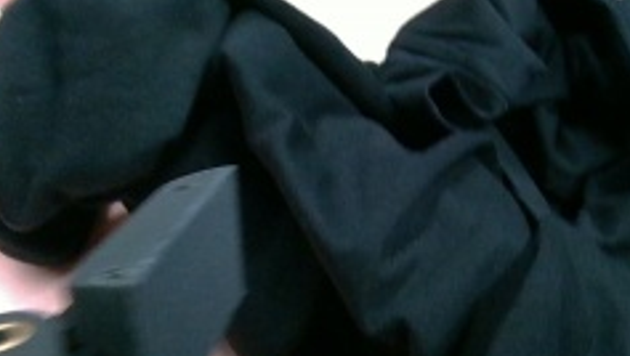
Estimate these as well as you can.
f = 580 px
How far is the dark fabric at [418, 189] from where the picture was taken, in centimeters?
15.4
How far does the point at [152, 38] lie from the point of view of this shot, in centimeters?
16.3
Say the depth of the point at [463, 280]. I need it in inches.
5.6
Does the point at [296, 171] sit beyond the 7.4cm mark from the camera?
yes
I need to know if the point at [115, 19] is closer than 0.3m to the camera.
yes
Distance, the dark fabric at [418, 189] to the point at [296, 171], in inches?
1.3
